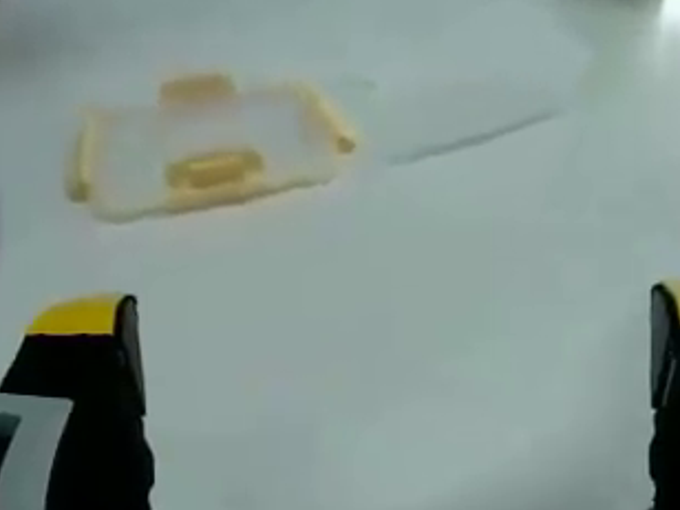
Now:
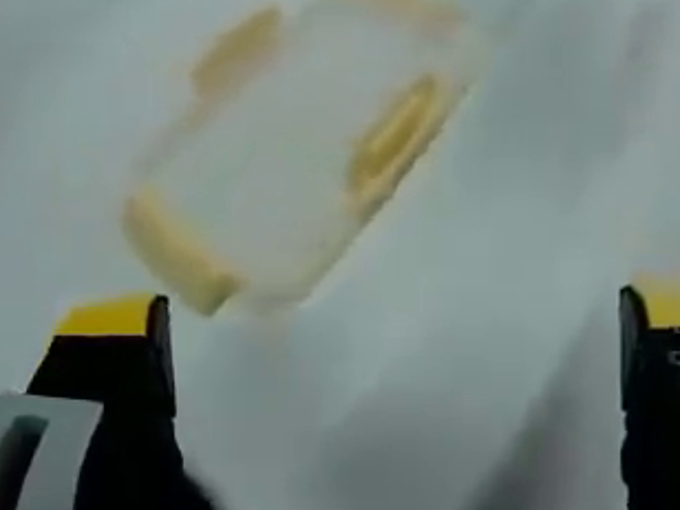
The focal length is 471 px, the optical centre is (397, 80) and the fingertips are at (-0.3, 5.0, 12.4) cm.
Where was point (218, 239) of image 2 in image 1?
[103, 173]
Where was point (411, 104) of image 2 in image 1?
[230, 160]
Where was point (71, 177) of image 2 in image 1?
[71, 104]
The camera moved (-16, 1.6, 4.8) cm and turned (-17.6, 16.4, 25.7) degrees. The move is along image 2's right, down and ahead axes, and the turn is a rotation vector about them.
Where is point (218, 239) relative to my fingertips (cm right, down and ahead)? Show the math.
Match in image 1: (103, 173)
Lens distortion: too large to triangulate
Depth by eye: about 18.2 cm
Right of the camera: about -7.6 cm
Down from the camera: about 6.8 cm
Offset = (right, down, depth) - fingertips = (-7.6, 6.8, 18.2) - (-0.3, 5.0, 12.4) = (-7.3, 1.8, 5.8) cm
Between the fingers? no
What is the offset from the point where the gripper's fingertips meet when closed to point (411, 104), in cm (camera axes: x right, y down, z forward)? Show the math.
Match in image 1: (230, 160)
Lens distortion: small
Without the rotation = (230, 160) rotated by (17.6, -16.4, -25.7) degrees = (96, 124)
Disparity in x = 96 - 411 = -315 px
Pixels from centre = 96 - 397 = -301 px
Depth = (focal length * move right - pixels from centre * move ahead) / disparity = (471 * (-16) - (-301) * 4.8) / (-315) = (-7536 - (-1444.8)) / (-315) = -6091.2 / (-315) = 19.3 cm
Right of the camera = (x - centre x) * depth / focal length = (411 - 397) * 19.3 / 471 = 0.6 cm
Down from the camera = (y - centre y) * depth / focal length = (104 - 80) * 19.3 / 471 = 1.0 cm
Offset = (right, down, depth) - fingertips = (0.6, 1.0, 19.3) - (-0.3, 5.0, 12.4) = (0.9, -4.0, 6.9) cm
Between the fingers? no
